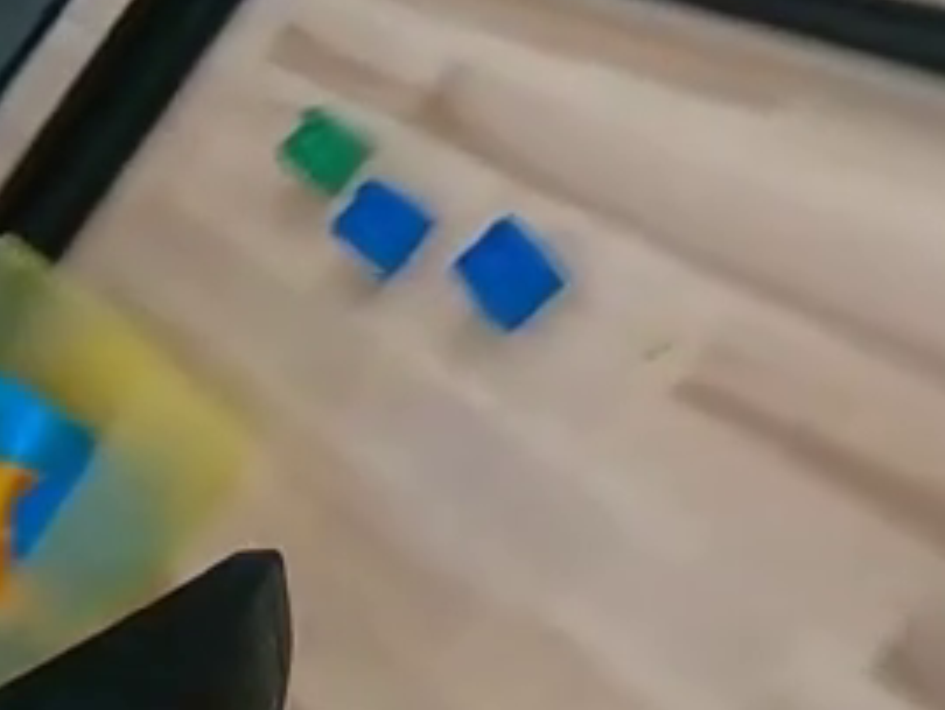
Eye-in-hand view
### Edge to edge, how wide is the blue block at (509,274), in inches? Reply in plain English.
Edge to edge, the blue block at (509,274) spans 1.5 in.

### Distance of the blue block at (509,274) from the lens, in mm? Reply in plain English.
Looking through the camera, the blue block at (509,274) is about 445 mm away.

